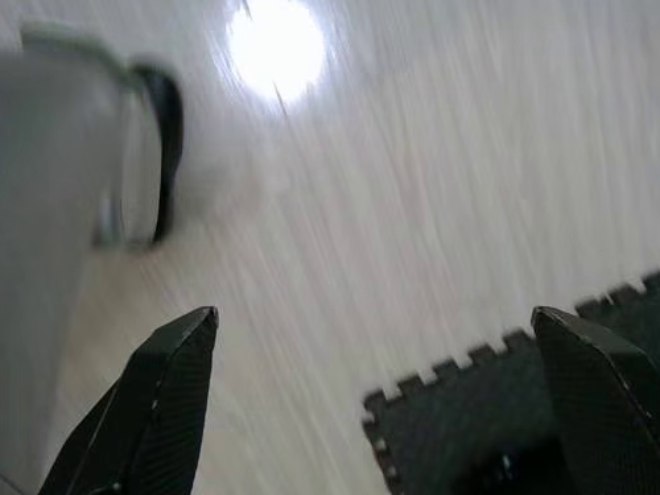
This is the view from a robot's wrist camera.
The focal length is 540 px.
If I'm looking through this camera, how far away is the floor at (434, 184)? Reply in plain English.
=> Close to 67.5 centimeters.
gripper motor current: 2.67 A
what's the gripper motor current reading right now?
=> the gripper motor current is 2.67 A.
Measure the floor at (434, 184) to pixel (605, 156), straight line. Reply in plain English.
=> They're about 23.2 centimeters apart.
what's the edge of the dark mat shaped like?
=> toothed, like a jigsaw piece
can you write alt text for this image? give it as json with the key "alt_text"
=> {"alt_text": "blurry view from a gripper looking down at a pale wood-look floor, with a dark interlocking mat at the lower right and a bright light reflection at the top"}
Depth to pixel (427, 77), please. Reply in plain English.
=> Roughly 63.8 centimeters from the viewpoint.
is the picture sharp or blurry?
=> pretty blurry
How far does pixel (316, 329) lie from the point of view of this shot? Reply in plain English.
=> 69.8 centimeters from the camera.
